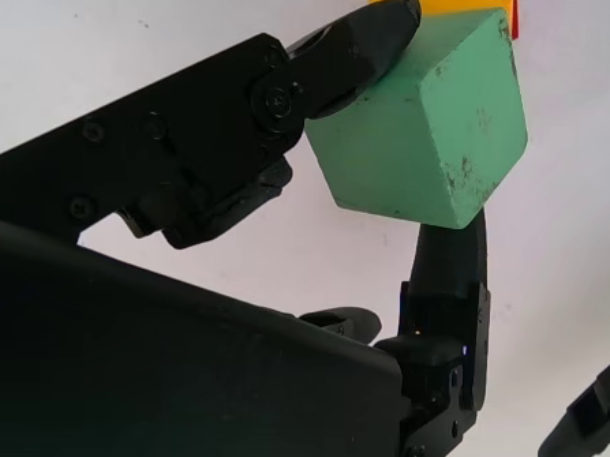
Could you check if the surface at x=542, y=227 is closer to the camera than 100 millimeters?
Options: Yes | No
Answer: No
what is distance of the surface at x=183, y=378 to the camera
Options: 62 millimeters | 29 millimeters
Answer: 62 millimeters
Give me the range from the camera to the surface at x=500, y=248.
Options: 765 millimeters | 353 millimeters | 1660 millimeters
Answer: 353 millimeters
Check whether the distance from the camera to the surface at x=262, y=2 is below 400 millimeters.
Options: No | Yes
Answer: Yes
